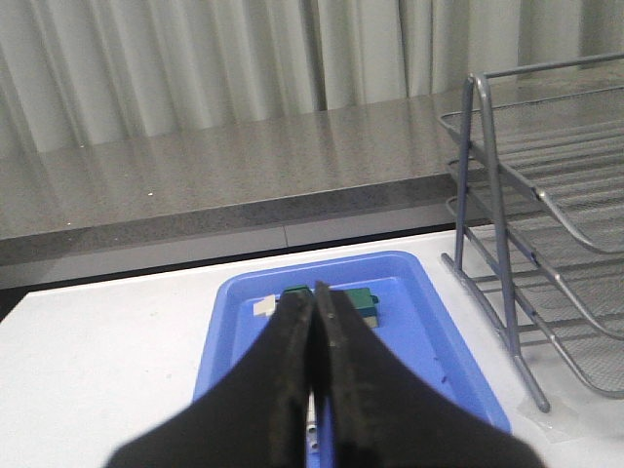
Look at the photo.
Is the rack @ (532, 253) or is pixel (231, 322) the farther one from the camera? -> Pixel (231, 322)
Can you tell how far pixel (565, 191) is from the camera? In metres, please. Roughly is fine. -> ~0.46 metres
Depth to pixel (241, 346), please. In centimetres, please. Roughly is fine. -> ~56 centimetres
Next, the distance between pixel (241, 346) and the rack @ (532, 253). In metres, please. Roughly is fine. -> ~0.33 metres
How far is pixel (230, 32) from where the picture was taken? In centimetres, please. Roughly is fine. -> ~115 centimetres
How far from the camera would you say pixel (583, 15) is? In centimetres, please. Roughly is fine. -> ~116 centimetres
